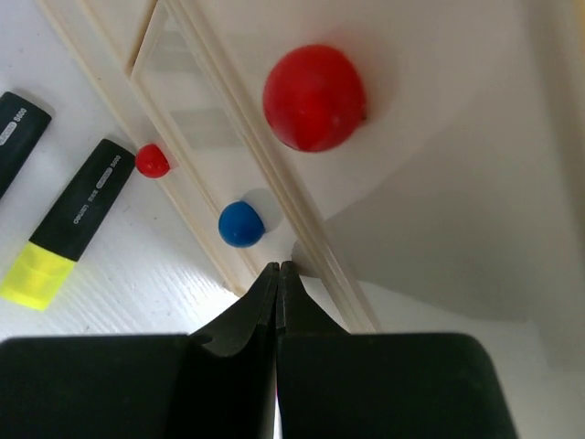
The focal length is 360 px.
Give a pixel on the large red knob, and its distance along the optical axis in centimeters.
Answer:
(313, 97), 6.2 centimeters

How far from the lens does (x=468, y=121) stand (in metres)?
0.05

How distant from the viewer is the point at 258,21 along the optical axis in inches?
2.87

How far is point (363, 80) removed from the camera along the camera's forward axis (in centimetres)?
6.1

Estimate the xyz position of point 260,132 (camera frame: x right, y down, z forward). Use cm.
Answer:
(-0.9, -2.4, 9.8)

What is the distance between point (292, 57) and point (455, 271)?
2.03 inches

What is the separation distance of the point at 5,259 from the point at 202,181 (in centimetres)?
13.1

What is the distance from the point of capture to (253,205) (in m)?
0.14

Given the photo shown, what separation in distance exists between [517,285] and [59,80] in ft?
0.82

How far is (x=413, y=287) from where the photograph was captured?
87 mm

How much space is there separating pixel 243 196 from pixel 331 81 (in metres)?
0.09

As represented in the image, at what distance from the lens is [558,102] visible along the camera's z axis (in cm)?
4.1

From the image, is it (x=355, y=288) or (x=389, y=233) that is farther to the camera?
(x=355, y=288)

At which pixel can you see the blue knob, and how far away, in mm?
[239, 224], 141 mm

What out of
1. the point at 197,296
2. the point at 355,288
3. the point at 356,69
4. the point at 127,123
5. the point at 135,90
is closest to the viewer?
the point at 356,69

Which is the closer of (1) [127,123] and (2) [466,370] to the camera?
(2) [466,370]

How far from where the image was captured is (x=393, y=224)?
79 millimetres

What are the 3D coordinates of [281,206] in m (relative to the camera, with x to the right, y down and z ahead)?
(-0.004, -0.005, 0.109)

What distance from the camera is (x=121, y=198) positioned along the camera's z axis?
0.759 feet
